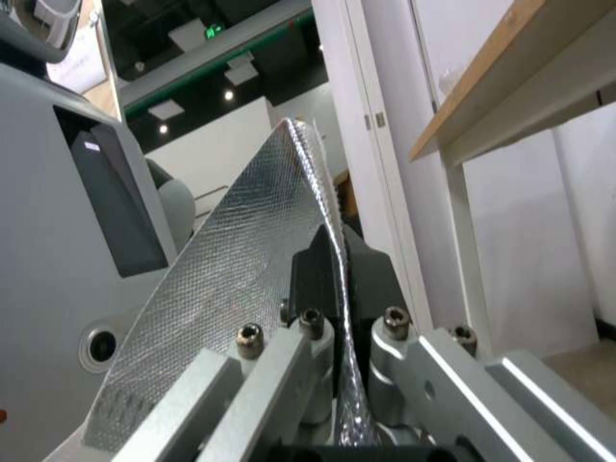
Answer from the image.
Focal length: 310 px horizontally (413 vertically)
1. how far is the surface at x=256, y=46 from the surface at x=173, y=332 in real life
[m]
4.281 metres
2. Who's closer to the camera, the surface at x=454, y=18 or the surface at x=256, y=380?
The surface at x=256, y=380
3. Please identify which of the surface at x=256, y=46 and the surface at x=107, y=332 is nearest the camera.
The surface at x=107, y=332
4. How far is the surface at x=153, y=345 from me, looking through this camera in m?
0.151 metres
